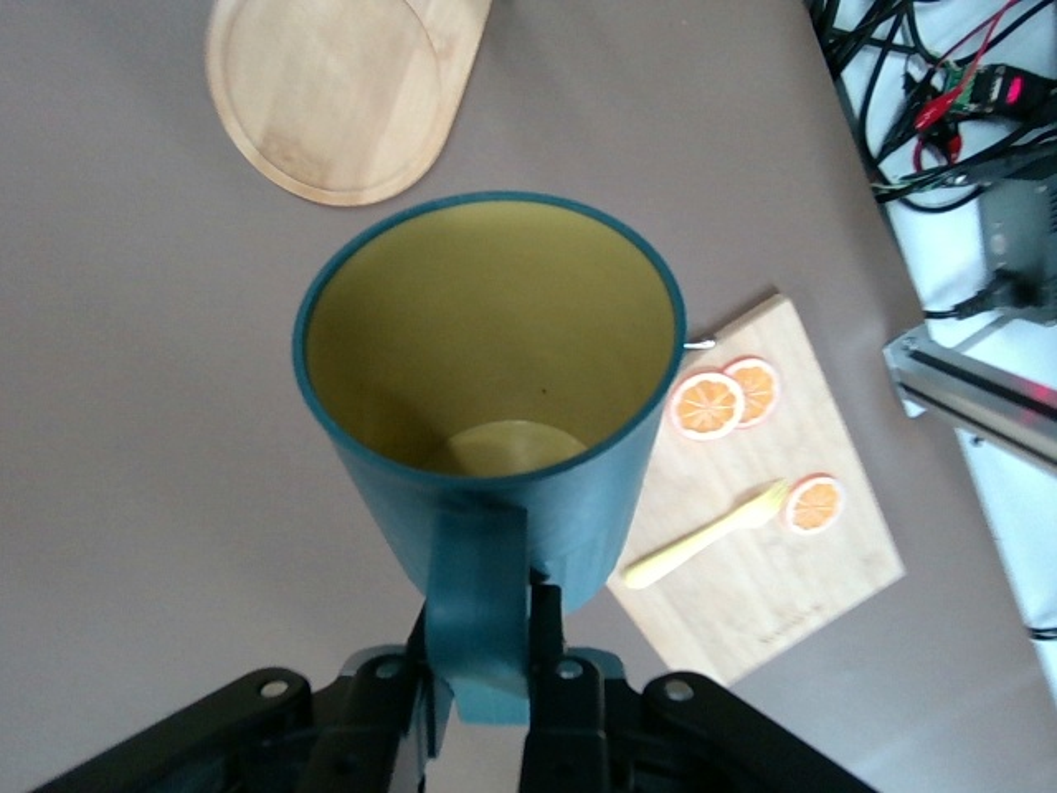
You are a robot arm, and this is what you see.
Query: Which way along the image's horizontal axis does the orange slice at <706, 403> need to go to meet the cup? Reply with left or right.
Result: Left.
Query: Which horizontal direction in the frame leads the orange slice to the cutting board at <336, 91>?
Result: Left.
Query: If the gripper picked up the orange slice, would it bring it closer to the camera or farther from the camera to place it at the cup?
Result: Closer.
